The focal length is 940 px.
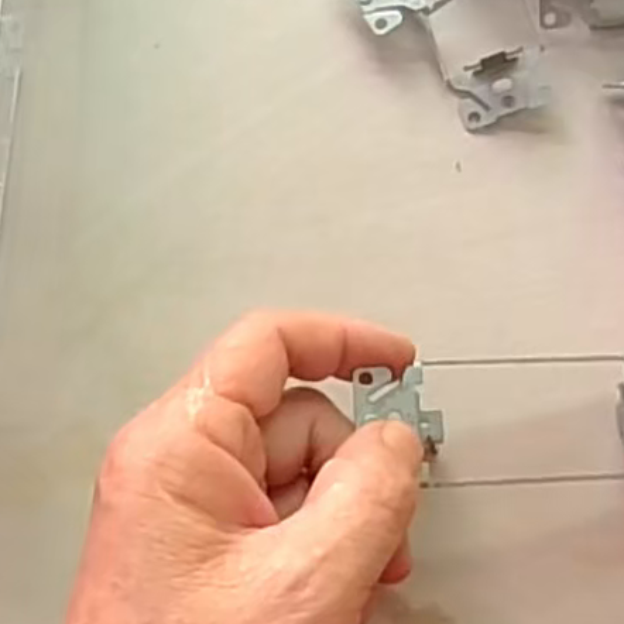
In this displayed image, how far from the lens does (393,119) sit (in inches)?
12.59

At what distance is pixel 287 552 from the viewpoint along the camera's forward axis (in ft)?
0.736

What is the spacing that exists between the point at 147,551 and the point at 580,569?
0.459ft

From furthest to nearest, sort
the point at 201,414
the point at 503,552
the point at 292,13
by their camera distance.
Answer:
the point at 292,13
the point at 503,552
the point at 201,414

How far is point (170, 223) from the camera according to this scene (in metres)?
0.313

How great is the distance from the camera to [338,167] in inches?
12.48

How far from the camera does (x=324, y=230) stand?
31.5 centimetres

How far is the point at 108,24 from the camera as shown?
31.6cm

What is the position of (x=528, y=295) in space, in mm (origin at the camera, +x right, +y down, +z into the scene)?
(71, -6, 306)

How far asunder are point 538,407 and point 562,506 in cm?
3.0

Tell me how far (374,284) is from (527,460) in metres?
0.073

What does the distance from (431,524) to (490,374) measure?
49 mm

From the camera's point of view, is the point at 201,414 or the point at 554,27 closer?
the point at 201,414

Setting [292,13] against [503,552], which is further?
[292,13]

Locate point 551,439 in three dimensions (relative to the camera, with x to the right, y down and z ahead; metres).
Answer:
(0.075, 0.039, 0.301)

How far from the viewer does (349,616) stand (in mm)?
223

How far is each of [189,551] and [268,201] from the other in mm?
131

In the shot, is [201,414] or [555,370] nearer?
[201,414]

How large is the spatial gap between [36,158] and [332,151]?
98 mm

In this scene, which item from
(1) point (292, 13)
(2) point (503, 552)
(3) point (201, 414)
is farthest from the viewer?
(1) point (292, 13)

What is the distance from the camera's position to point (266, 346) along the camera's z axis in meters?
0.255

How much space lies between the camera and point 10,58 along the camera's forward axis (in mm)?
299

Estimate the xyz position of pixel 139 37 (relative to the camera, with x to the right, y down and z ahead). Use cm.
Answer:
(-6.1, -9.6, 31.9)
